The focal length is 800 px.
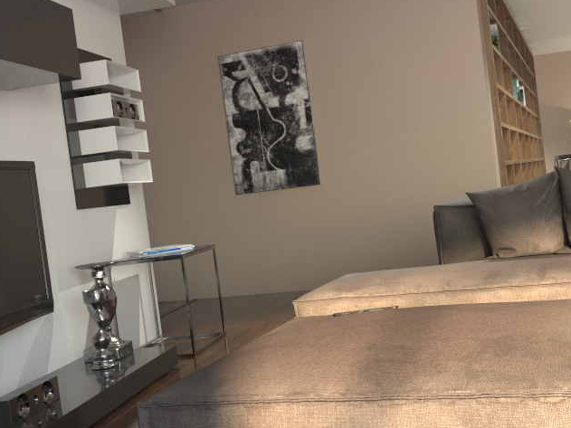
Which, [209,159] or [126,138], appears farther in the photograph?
[209,159]

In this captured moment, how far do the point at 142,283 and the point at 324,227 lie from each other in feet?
6.25

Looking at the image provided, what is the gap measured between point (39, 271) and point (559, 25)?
8355 millimetres

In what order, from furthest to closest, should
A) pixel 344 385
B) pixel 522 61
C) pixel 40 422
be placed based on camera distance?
pixel 522 61, pixel 40 422, pixel 344 385

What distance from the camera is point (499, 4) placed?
788 cm

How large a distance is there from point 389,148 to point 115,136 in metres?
2.55

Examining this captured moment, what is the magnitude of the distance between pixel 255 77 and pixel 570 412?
5322mm

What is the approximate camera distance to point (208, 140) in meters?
6.80

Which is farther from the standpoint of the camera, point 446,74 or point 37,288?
point 446,74

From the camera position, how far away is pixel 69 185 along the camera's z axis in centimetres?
426

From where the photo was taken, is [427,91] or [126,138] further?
[427,91]

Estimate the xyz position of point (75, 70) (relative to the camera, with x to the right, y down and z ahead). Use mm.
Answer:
(-946, -649, 3635)

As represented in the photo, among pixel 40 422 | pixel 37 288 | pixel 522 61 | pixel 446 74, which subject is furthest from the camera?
pixel 522 61

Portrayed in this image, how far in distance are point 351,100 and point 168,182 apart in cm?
178

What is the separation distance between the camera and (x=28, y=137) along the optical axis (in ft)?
12.8

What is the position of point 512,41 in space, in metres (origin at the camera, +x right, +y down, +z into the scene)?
(2.52, -1.92, 8.76)

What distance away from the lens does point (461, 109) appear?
601cm

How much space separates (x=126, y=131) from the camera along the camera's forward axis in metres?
4.69

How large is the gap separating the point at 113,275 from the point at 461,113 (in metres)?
2.92

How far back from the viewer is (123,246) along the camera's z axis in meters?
4.84

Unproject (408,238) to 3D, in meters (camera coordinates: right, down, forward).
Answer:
(0.97, 0.19, 6.23)

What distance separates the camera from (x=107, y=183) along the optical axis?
440 cm

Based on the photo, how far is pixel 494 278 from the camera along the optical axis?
10.0ft
